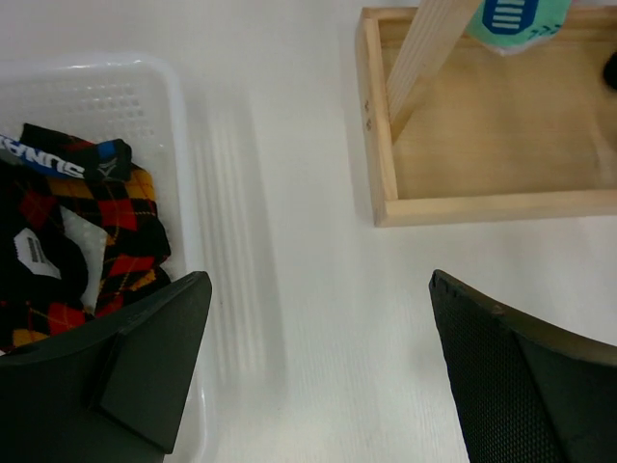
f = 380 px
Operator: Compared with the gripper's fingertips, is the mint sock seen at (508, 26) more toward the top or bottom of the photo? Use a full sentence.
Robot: The mint sock seen at (508, 26) is closer to the top edge than the gripper's fingertips.
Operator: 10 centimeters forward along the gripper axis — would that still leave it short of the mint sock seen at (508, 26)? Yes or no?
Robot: yes
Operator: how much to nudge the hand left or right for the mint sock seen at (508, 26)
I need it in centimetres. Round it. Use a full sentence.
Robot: The sideways correction needed to align the end effector with the mint sock seen at (508, 26) is 17 centimeters right.
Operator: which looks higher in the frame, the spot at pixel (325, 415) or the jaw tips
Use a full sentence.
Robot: In the frame, the jaw tips appear higher than the spot at pixel (325, 415).
